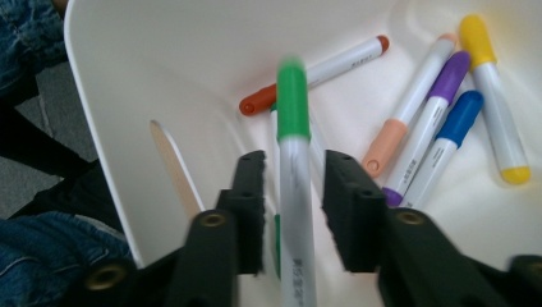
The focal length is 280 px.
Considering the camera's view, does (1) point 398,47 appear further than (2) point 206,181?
Yes

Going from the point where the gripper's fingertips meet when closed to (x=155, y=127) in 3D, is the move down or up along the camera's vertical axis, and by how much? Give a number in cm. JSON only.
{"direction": "up", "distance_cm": 1.9}

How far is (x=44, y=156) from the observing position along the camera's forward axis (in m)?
0.408

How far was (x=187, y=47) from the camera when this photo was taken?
0.161 meters

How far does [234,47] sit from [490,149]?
0.198 metres

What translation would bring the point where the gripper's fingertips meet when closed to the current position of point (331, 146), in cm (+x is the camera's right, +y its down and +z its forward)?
(4.0, -1.2, 10.9)

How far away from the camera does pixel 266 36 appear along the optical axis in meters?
0.188

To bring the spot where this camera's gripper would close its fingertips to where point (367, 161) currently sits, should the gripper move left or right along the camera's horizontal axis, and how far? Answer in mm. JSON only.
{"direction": "right", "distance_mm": 63}

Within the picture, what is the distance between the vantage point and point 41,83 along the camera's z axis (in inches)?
40.91

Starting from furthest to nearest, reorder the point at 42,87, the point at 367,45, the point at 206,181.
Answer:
the point at 42,87 > the point at 367,45 > the point at 206,181

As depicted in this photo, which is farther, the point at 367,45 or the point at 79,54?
the point at 367,45

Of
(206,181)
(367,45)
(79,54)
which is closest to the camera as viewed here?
(79,54)

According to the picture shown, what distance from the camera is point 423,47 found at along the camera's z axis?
0.744 ft

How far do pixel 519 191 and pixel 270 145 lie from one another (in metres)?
0.185

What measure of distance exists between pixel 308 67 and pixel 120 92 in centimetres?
15.5

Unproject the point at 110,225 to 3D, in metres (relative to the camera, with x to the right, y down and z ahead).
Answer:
(-0.190, 0.086, 0.328)

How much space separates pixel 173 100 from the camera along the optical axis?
0.535ft

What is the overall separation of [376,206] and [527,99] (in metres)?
0.213

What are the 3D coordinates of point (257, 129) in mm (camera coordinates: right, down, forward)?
(-11, -20, 233)

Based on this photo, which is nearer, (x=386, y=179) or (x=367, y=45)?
(x=386, y=179)

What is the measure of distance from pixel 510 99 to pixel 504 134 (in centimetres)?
3.4

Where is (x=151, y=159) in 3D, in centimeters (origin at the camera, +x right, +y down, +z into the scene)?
(-4.9, 0.2, 11.4)

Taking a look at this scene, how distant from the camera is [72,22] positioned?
104mm

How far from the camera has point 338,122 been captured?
22.6cm

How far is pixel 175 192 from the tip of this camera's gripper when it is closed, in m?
0.051

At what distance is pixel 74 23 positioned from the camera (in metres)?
0.105

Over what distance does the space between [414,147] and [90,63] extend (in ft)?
0.651
